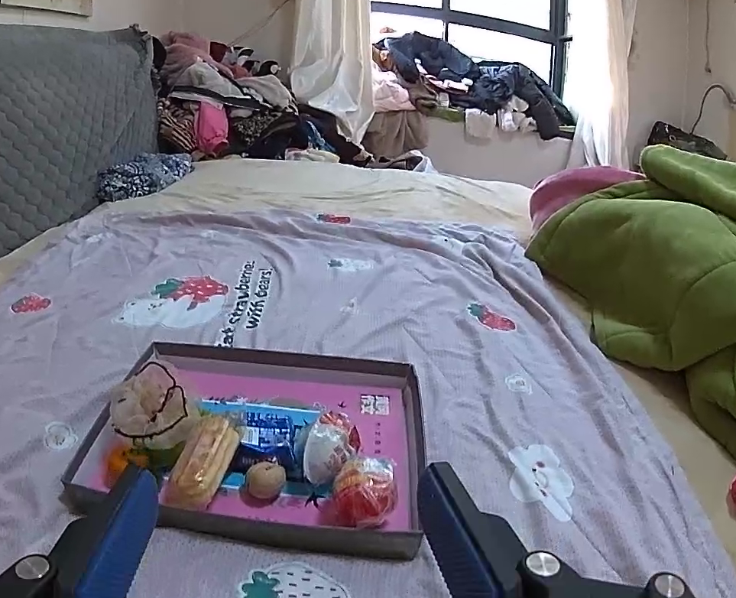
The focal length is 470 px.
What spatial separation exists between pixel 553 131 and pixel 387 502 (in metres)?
2.915

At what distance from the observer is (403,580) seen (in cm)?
30.3

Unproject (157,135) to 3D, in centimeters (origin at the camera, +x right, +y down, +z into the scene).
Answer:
(-81.0, -67.7, 166.8)

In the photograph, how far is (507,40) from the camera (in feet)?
9.936

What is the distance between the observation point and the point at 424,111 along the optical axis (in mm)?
2681

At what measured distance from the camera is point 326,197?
4.143ft

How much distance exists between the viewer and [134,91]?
57.21 inches

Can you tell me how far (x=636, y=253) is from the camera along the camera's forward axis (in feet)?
2.122

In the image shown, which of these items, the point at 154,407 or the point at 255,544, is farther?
the point at 154,407

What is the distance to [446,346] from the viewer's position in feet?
1.972

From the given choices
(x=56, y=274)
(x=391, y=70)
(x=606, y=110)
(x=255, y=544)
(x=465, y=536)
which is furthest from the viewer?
(x=391, y=70)

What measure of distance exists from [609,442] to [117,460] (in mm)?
491

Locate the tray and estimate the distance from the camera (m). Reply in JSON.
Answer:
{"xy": [416, 427], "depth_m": 0.435}

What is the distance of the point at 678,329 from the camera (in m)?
0.556

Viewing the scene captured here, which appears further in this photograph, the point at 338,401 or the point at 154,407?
the point at 338,401

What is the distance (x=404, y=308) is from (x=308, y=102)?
6.153ft

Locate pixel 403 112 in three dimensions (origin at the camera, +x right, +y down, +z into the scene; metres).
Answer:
(0.240, -1.100, 2.619)

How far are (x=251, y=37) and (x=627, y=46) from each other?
2.240 metres
